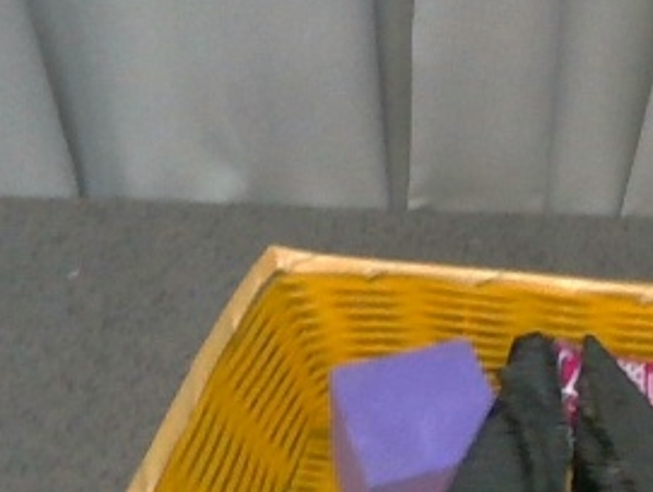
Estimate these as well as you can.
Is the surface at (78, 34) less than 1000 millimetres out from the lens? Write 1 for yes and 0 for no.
1
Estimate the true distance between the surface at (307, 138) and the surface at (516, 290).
177 millimetres.
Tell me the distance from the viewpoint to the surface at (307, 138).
546 millimetres.
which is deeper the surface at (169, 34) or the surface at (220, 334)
The surface at (169, 34).
